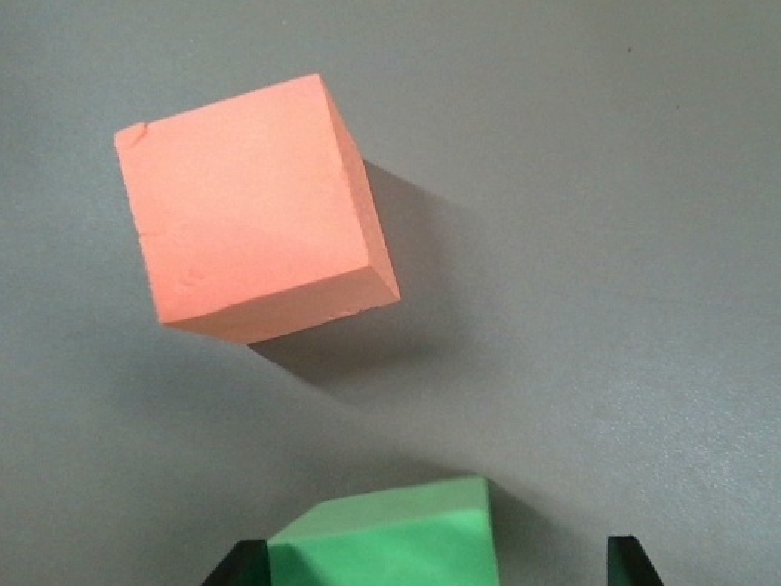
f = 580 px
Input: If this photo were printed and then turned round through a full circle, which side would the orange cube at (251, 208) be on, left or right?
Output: Left
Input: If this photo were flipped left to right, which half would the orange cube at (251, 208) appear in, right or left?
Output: Right
